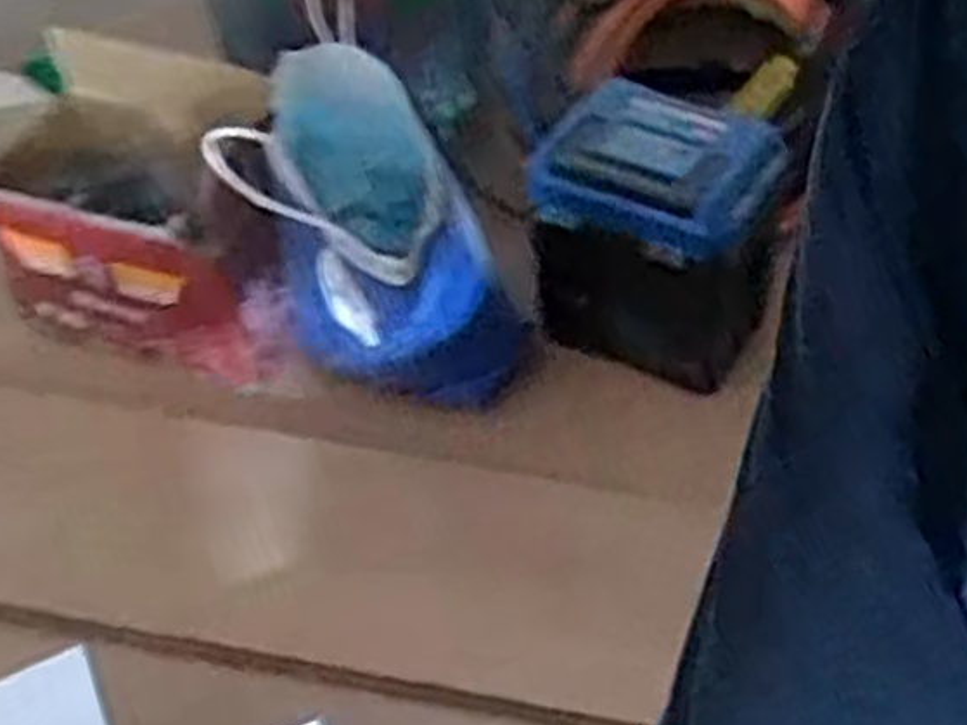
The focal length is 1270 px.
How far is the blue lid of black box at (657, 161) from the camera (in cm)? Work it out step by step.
Opposite edges: (540, 141), (765, 213)
Actual size ≈ 19.8 cm
Size in pixels = sqrt((765 - 540)^2 + (213 - 141)^2) = 236 px
Depth = focal length * actual size / size in pixels = 1270 * 19.8 / 236 = 106.6 cm
